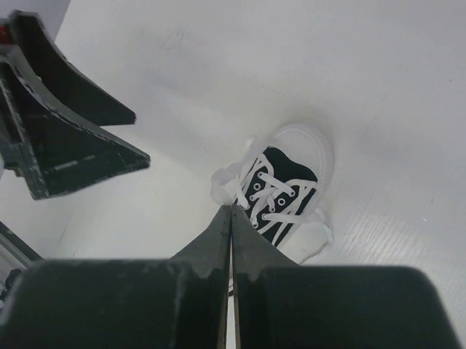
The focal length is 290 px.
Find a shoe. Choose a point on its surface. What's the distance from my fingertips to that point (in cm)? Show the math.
Where the fingertips would meet: at (230, 207), depth ≈ 14.9 cm
Shoe: at (279, 183), depth ≈ 33.8 cm
Ahead = object depth − fingertip depth = 33.8 − 14.9 = 18.9 cm
Right of the fingertips ≈ 5.7 cm
Down from the fingertips ≈ -0.6 cm
Straight-line distance = √(ahead² + right² + down²) = √(18.9² + 5.7² + (-0.6)²) = 19.7 cm
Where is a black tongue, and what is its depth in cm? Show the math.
Position in the image: (287, 170)
Edges: (281, 180), (293, 161)
Size in the image = √((293 − 281)² + (180 − 161)²) = 22 px
Real size ≈ 2.8 cm
Depth = focal length × real size / size in the image = 290 × 2.8 / 22 = 36.9 cm
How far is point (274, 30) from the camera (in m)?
0.404
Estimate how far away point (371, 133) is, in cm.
35.8
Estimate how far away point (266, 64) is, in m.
0.404
